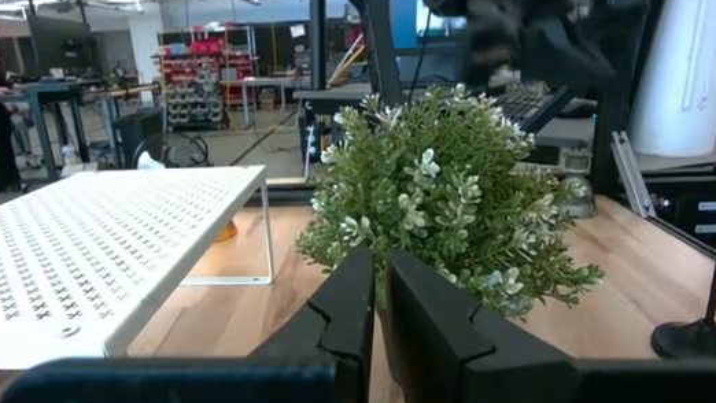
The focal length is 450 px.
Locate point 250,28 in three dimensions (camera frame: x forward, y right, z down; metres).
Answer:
(3.909, -0.970, -1.563)

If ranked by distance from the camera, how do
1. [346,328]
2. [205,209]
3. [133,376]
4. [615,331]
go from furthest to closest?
[615,331]
[205,209]
[346,328]
[133,376]

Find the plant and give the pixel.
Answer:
(446, 199)

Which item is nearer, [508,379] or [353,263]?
[508,379]

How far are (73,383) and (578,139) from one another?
3.072 ft

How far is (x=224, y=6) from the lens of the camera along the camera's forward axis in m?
3.935

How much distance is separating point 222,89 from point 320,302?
424.7 cm

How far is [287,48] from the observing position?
4072 mm

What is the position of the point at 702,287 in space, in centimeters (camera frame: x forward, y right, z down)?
(52.3, 39.4, 9.8)

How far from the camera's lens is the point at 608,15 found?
0.387 meters

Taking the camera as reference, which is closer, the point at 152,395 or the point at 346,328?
the point at 152,395

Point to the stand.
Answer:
[59,261]

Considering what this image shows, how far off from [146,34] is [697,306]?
436.5 cm

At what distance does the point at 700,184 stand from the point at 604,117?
0.432 meters

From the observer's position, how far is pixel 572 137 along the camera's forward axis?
0.859 meters

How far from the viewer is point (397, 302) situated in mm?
94

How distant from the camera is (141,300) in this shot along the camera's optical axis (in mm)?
232

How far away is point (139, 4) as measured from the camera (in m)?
3.772

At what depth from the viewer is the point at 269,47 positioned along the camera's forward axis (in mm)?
4031
